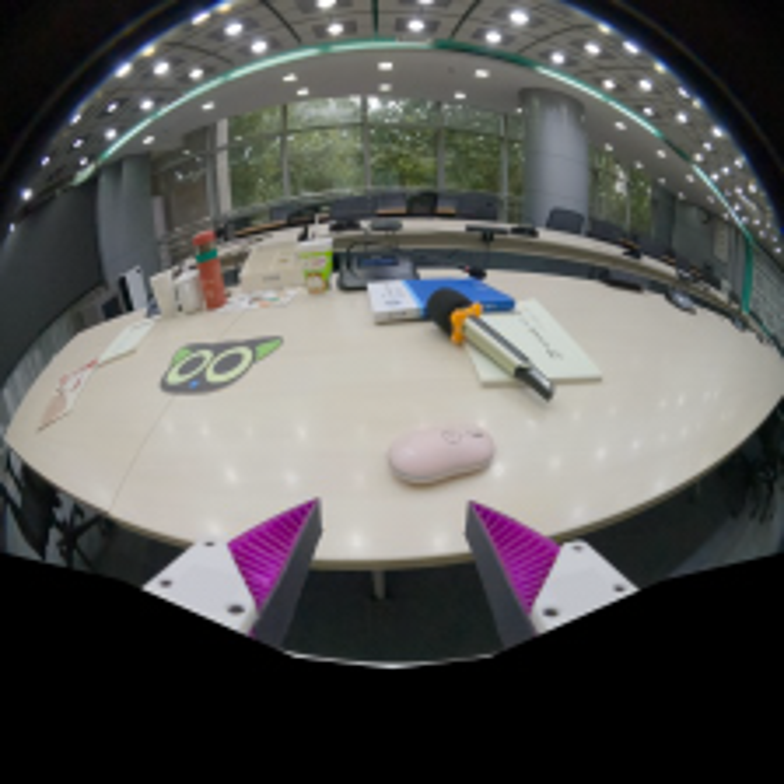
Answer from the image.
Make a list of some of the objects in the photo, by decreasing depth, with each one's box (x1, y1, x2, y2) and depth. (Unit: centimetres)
1. black office chair: [374, 192, 406, 217]; 413.4 cm
2. black office chair: [588, 217, 626, 245]; 290.6 cm
3. black office chair: [546, 206, 584, 234]; 274.4 cm
4. black office chair: [458, 192, 500, 220]; 269.7 cm
5. black office chair: [406, 192, 438, 217]; 258.3 cm
6. black office chair: [329, 196, 374, 220]; 246.7 cm
7. white paper cup: [175, 270, 203, 315]; 66.4 cm
8. white paper cup: [150, 270, 178, 318]; 65.6 cm
9. green and white box: [298, 238, 332, 294]; 64.5 cm
10. red bottle: [192, 231, 228, 308]; 61.8 cm
11. blue book: [368, 280, 514, 322]; 59.7 cm
12. white notebook: [466, 301, 602, 385]; 52.1 cm
13. cat face mouse pad: [161, 336, 284, 396]; 46.2 cm
14. black microphone: [427, 287, 553, 399]; 45.1 cm
15. pink computer mouse: [388, 424, 494, 483]; 27.3 cm

